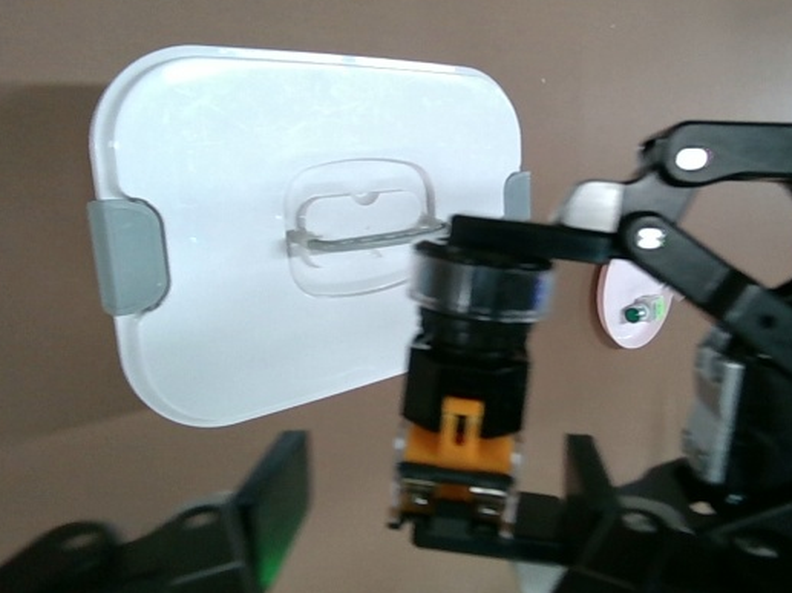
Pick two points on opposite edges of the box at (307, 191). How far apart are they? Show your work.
Actual size ≈ 23.7 cm
Endpoints: (307, 54), (307, 402)
Apparent size = 402 − 54 = 348 px
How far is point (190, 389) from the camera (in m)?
0.361
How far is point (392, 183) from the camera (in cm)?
44.4
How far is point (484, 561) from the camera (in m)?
0.775
